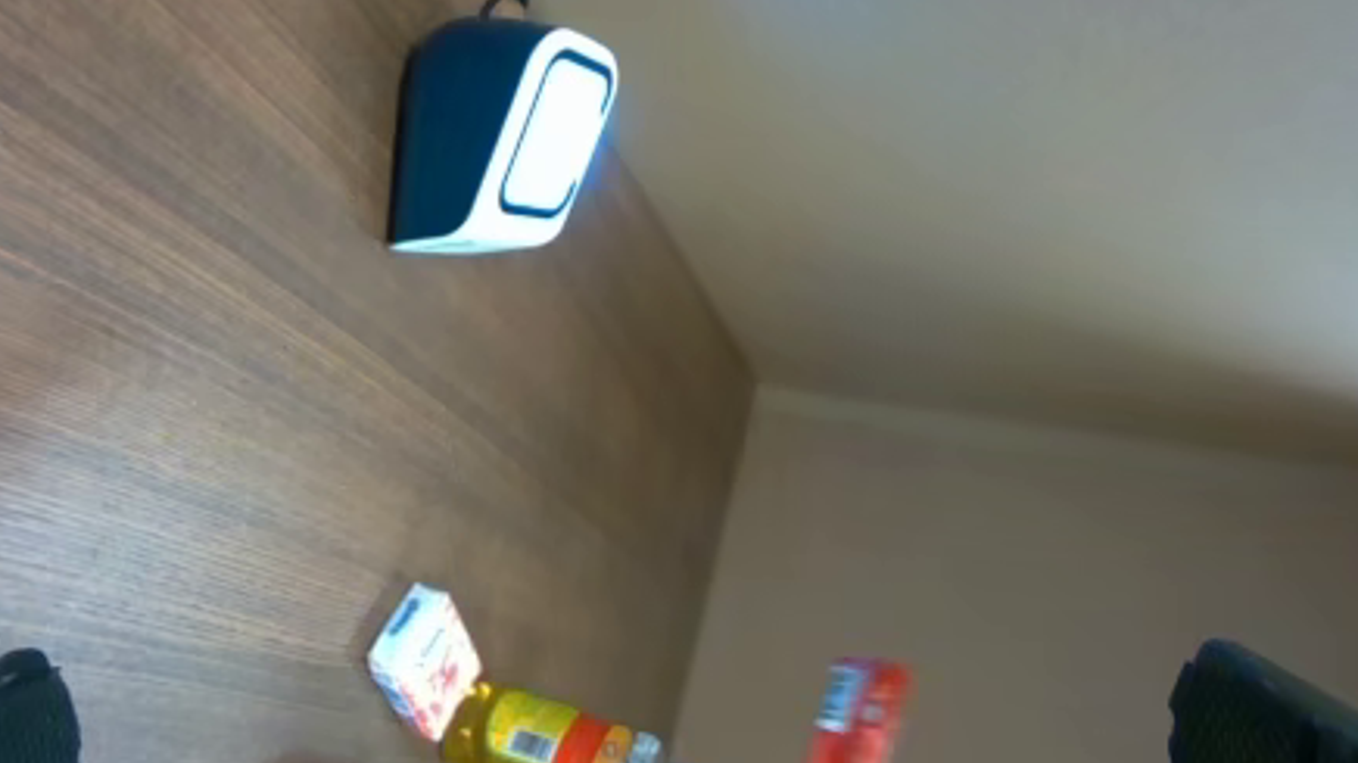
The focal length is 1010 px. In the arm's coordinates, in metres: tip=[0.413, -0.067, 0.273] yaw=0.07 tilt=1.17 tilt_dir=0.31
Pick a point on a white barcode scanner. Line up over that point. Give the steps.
White barcode scanner: at (509, 79)
Where the gripper would land: left of the picture
Error right in the picture ~ 0.335 m
Error up in the picture ~ 0.067 m
Picture right, in the arm's axes = (cos(yaw), sin(yaw)) = (cos(0.07), sin(0.07)) = (0.998, 0.070)
Picture up, in the arm's axes = (-sin(yaw), cos(yaw)) = (-0.070, 0.998)
Move = error right * picture right + error up * picture up = 0.335 * (0.998, 0.070) + 0.067 * (-0.070, 0.998) = (0.330, 0.090) m
Goal = tip + move = (0.413, -0.067) + (0.330, 0.090) = (0.743, 0.023) m
Length of the move = sqrt(0.330**2 + 0.090**2) = 0.342 m
Lined up already (within 0.02 m)? 0.342 >= 0.02, so no
